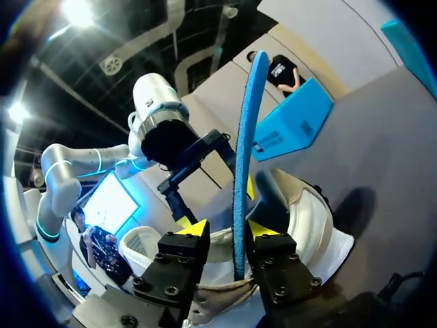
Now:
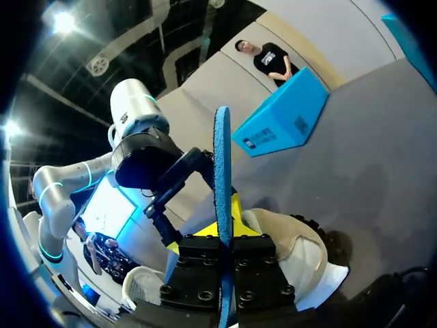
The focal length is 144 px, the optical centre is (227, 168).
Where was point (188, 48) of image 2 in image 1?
[200, 57]
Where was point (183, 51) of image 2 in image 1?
[195, 59]
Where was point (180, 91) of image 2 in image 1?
[191, 97]
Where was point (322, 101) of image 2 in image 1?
[327, 109]
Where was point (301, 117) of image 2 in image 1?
[307, 122]
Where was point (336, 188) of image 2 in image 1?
[338, 178]
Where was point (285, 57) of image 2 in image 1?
[294, 69]
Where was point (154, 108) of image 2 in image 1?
[177, 98]
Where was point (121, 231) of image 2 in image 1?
[121, 228]
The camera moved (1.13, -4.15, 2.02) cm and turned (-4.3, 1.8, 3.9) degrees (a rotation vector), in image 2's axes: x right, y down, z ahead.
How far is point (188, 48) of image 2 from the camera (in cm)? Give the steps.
Same point in image 1: (200, 57)
Lens distortion: too large to triangulate
Depth by eye ~ 352.9 cm
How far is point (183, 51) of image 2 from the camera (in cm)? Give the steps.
Same point in image 1: (195, 59)
Lens distortion: too large to triangulate
Depth by eye ~ 351.2 cm
